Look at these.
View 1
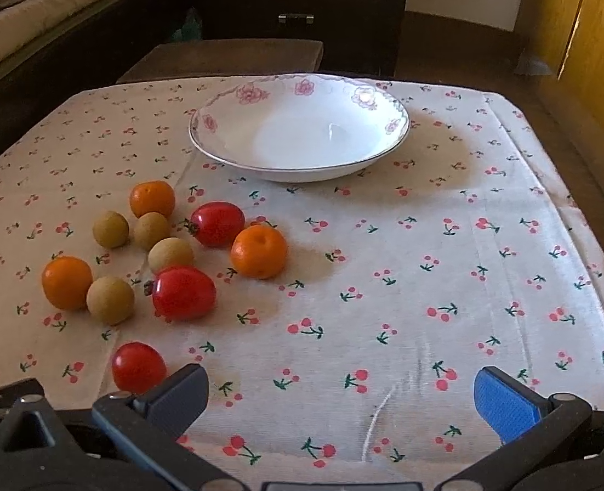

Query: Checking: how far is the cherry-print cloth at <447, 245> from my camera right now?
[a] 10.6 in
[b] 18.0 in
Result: a
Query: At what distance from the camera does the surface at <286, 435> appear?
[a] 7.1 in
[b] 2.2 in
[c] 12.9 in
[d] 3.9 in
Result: a
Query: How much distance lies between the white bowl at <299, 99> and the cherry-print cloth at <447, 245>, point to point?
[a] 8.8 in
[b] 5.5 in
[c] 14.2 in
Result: a
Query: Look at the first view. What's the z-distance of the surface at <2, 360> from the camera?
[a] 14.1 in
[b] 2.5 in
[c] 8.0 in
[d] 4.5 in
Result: c
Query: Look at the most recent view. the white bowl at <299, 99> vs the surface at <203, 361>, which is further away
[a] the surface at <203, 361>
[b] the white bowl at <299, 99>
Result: b
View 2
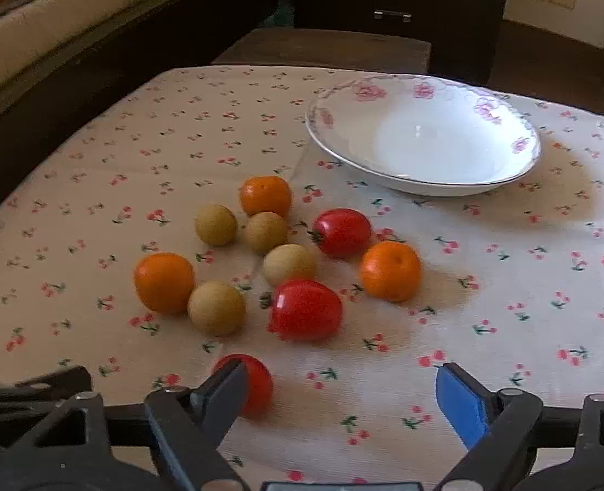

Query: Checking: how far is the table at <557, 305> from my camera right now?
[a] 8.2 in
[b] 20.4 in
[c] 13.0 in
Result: a
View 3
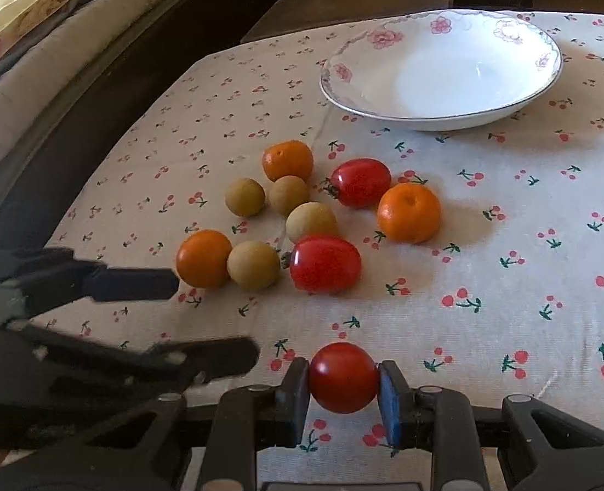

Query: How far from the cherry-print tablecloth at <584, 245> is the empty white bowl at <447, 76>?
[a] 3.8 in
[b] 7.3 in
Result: b
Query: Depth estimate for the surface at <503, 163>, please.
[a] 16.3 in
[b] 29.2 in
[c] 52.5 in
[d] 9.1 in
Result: d
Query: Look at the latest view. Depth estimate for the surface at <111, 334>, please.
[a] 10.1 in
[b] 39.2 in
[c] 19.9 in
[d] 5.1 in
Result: a
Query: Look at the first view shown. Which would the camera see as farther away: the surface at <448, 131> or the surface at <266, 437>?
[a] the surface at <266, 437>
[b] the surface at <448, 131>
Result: b
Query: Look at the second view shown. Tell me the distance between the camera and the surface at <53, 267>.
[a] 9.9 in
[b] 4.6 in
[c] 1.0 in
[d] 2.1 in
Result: a
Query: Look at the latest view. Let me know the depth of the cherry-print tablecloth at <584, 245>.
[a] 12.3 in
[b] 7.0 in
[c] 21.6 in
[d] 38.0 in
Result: b
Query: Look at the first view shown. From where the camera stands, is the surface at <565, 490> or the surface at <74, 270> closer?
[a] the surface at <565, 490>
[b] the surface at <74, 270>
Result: a
